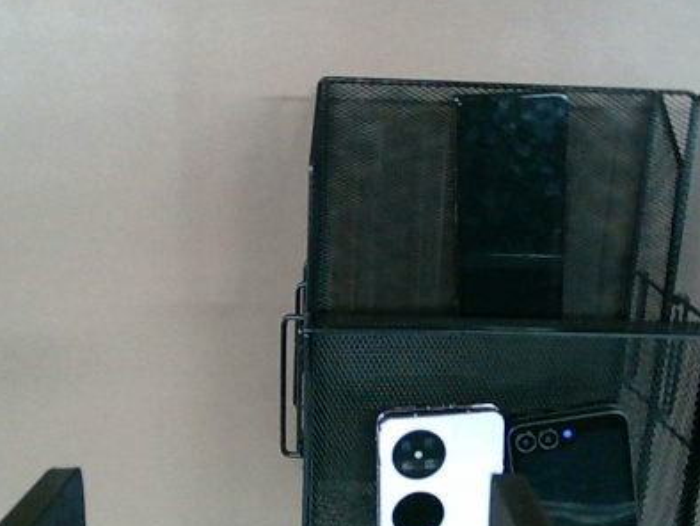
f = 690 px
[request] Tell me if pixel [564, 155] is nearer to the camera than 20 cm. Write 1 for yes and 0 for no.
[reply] 0
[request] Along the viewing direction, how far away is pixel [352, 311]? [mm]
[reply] approx. 530 mm
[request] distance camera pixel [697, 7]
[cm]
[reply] approx. 48.5 cm
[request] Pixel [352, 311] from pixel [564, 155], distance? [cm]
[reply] approx. 19.5 cm
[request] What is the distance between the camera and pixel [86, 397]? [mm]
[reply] approx. 547 mm
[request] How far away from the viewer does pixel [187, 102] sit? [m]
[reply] approx. 0.494 m
